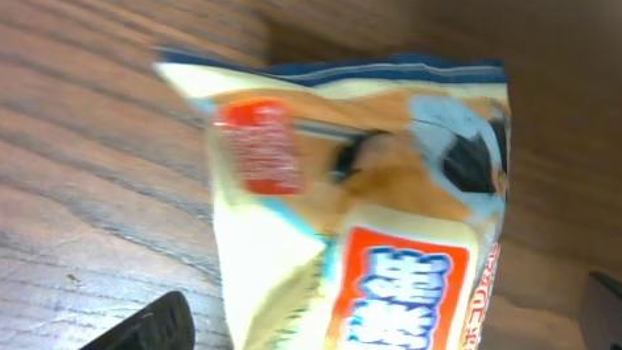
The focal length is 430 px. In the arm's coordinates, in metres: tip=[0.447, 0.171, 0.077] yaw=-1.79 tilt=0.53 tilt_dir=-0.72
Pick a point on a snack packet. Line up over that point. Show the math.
Snack packet: at (367, 312)
Where the gripper would land: (351, 294)
Offset right in the image ~ 0.004 m
Offset up in the image ~ -0.005 m
Image right, in the arm's axes = (cos(yaw), sin(yaw)) = (cos(-1.79), sin(-1.79)) = (-0.217, -0.976)
Image up, in the arm's axes = (-sin(yaw), cos(yaw)) = (0.976, -0.217)
Move = offset right * image right + offset up * image up = 0.004 * (-0.217, -0.976) + (-0.005) * (0.976, -0.217) = (-0.006, -0.003) m
Target = tip + move = (0.447, 0.171) + (-0.006, -0.003) = (0.441, 0.168) m
Length of the move = sqrt((-0.006)**2 + (-0.003)**2) = 0.007 m
Lined up before moving (within 0.02 m)? 0.007 < 0.02, so yes
